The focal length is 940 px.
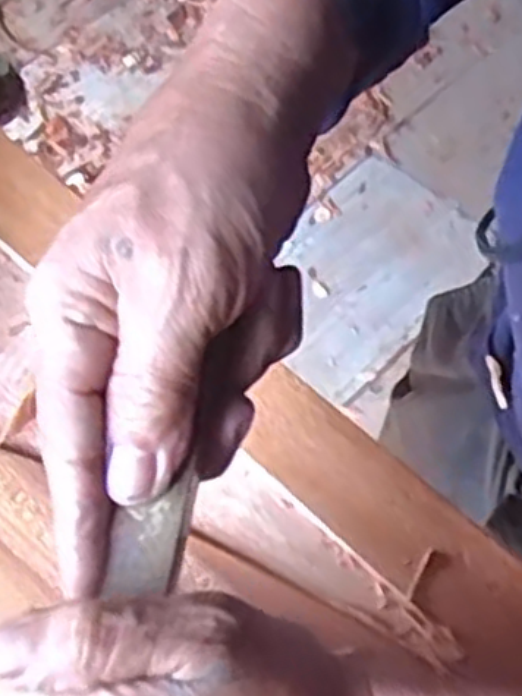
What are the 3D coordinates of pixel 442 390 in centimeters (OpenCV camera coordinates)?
(11.2, 2.8, 59.9)

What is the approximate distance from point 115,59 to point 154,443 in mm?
1699

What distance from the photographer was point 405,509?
1.238ft

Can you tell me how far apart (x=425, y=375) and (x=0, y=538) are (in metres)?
0.339

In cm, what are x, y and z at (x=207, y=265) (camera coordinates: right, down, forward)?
(-1.5, -2.2, 26.0)

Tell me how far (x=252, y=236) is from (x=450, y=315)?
340mm

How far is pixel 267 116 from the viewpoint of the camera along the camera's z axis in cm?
28.3

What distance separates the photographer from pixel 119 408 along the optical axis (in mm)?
274

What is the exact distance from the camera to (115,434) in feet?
0.906

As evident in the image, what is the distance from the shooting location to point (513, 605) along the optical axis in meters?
0.360

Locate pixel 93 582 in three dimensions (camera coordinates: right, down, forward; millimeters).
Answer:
(-51, 71, 278)

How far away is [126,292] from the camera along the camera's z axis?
0.268m

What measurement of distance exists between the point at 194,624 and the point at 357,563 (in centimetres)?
12.5

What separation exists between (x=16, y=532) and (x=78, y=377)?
0.377 feet

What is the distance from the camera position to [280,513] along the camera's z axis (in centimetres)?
37.6

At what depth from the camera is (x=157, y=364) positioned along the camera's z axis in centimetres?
26.5

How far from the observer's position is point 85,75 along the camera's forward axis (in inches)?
71.97
